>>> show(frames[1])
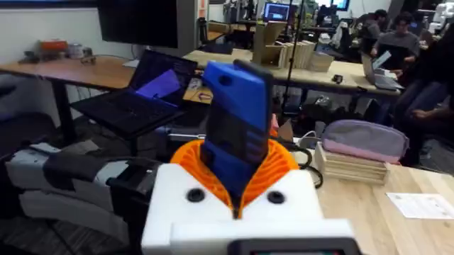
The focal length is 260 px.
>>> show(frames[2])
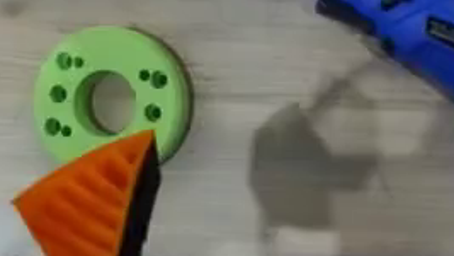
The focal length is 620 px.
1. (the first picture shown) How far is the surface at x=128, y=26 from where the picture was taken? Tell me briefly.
1.83 m.
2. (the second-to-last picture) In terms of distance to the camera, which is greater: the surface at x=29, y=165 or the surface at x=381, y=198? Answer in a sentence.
The surface at x=381, y=198 is the more distant one.
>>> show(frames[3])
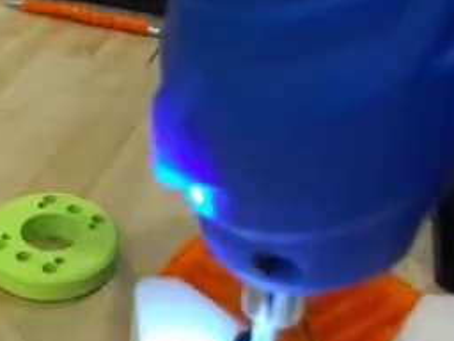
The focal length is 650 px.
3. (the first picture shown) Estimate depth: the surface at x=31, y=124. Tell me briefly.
Maybe 1.45 m.
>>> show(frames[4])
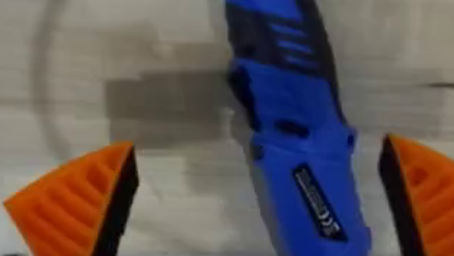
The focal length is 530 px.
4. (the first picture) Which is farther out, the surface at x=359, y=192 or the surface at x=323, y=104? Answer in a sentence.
The farther one is the surface at x=323, y=104.
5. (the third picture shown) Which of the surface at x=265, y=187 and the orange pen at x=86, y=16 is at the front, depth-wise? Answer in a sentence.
I'd say the surface at x=265, y=187.
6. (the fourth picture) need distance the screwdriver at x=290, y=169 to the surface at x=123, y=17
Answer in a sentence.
It comes to 0.12 m.
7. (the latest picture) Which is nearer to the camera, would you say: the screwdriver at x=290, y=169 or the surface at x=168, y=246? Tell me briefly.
the screwdriver at x=290, y=169
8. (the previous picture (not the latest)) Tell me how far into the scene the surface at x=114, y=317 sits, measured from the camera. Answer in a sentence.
The surface at x=114, y=317 sits about 0.37 m away.
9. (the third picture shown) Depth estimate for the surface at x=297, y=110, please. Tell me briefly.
Close to 0.10 m.
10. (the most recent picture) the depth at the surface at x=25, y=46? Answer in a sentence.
The depth is 0.28 m.
